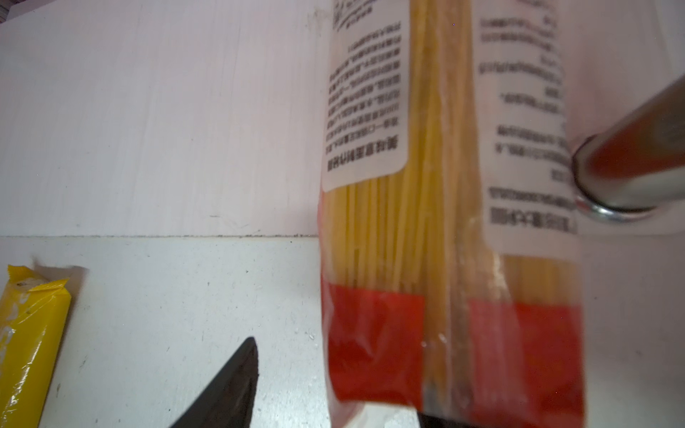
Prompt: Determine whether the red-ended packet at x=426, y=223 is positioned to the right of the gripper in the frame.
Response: Yes.

